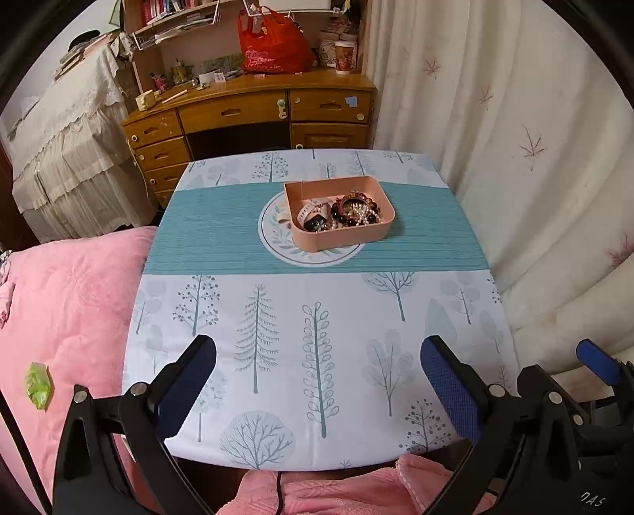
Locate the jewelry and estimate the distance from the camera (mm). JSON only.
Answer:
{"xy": [341, 214], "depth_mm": 420}

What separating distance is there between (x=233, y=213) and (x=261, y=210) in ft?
0.186

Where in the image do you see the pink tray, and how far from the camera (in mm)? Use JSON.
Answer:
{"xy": [380, 232], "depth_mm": 395}

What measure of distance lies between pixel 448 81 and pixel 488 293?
516mm

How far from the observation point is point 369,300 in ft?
1.172

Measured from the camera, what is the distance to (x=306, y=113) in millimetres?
854

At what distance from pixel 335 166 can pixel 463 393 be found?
54.1cm

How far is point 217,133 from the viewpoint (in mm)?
1021

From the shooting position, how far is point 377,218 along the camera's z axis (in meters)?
0.425

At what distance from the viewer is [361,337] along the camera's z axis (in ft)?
1.073

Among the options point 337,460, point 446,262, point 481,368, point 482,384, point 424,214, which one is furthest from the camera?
point 424,214

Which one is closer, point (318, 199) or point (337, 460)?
point (337, 460)

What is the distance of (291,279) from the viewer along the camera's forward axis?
0.375 m

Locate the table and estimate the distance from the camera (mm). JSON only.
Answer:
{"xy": [317, 376], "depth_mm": 299}

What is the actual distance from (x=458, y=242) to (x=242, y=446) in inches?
19.67

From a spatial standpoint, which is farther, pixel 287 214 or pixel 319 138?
pixel 319 138

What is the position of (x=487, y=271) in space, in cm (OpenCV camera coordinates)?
(32.8, 0.6, 38.3)

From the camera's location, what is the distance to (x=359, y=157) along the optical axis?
555mm

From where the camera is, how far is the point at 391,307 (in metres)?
0.351

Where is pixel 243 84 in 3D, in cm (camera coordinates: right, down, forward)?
(-30.3, -77.2, 77.4)
